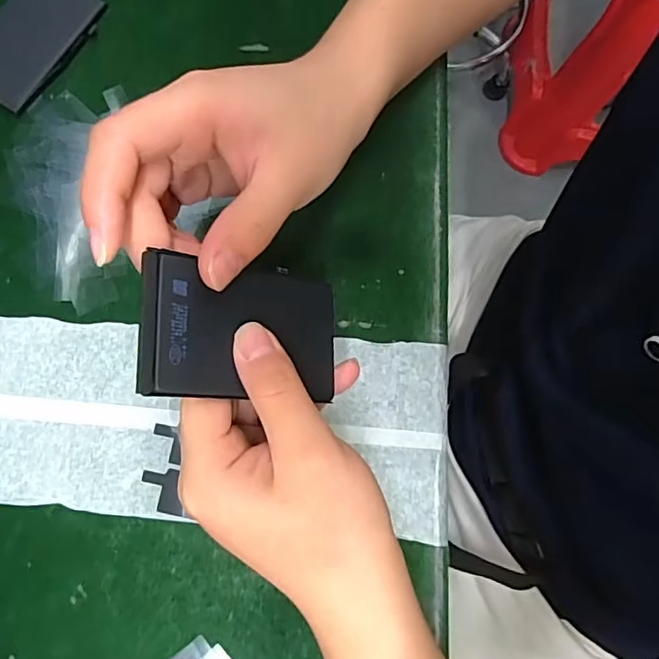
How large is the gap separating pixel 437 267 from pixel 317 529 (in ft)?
0.522

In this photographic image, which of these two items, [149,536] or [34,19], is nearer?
[149,536]

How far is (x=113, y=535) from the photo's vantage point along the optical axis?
0.811ft

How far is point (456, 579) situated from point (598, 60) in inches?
32.74

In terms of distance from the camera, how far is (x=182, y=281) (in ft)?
0.614

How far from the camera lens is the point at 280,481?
0.182 m

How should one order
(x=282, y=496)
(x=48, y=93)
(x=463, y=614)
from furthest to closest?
(x=463, y=614), (x=48, y=93), (x=282, y=496)

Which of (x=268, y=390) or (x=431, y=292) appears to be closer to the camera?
(x=268, y=390)

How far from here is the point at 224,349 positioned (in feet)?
0.673

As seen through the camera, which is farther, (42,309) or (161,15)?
(161,15)

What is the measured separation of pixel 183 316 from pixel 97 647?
0.165 meters

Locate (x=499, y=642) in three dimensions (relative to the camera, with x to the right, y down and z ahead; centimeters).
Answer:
(12.8, 24.4, 46.0)

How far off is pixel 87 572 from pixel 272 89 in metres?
0.222

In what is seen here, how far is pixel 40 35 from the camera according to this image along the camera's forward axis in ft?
0.943

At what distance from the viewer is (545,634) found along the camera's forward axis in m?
0.459

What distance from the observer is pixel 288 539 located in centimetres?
18.1

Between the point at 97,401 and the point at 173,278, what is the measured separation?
108 millimetres

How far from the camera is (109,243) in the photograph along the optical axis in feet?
0.548

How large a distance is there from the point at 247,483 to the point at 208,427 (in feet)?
0.075

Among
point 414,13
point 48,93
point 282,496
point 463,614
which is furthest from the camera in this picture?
point 463,614

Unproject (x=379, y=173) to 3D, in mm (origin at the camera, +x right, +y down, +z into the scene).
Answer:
(24, -82, 300)

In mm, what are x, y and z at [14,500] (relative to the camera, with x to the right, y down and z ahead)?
(-148, 80, 244)

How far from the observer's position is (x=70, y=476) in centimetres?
25.0
